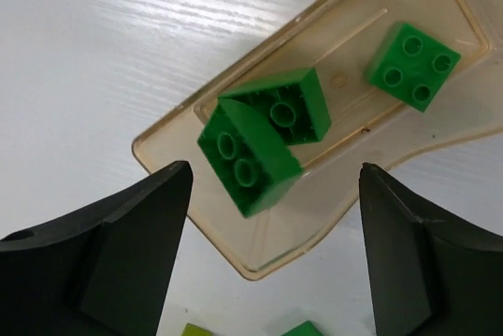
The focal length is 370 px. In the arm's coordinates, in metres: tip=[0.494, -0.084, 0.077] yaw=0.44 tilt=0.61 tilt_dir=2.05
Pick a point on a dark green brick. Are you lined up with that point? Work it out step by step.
Dark green brick: at (251, 159)
Where the gripper would land if lowered vertically: (268, 171)
Gap right in the picture ≈ -0.008 m
Gap up in the picture ≈ 0.005 m
Picture right, in the arm's axes = (cos(yaw), sin(yaw)) = (cos(0.44), sin(0.44)) = (0.905, 0.426)
Picture up, in the arm's axes = (-sin(yaw), cos(yaw)) = (-0.426, 0.905)
Move = gap right * picture right + gap up * picture up = -0.008 * (0.905, 0.426) + 0.005 * (-0.426, 0.905) = (-0.009, 0.001) m
New position = tip + move = (0.494, -0.084) + (-0.009, 0.001) = (0.485, -0.083) m
Length of the move = sqrt((-0.009)^2 + 0.001^2) = 0.009 m
Lined up (within 0.02 m)? 0.009 < 0.02, so yes
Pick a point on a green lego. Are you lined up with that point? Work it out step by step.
Green lego: at (410, 65)
Where the gripper would land if lowered vertically: (268, 171)
Gap right in the picture ≈ 0.064 m
Gap up in the picture ≈ 0.040 m
Picture right, in the arm's axes = (cos(yaw), sin(yaw)) = (cos(0.44), sin(0.44)) = (0.905, 0.426)
Picture up, in the arm's axes = (-sin(yaw), cos(yaw)) = (-0.426, 0.905)
Move = gap right * picture right + gap up * picture up = 0.064 * (0.905, 0.426) + 0.040 * (-0.426, 0.905) = (0.041, 0.063) m
New position = tip + move = (0.494, -0.084) + (0.041, 0.063) = (0.535, -0.021) m
Length of the move = sqrt(0.041^2 + 0.063^2) = 0.075 m
Lined up (within 0.02 m)? 0.075 >= 0.02, so no
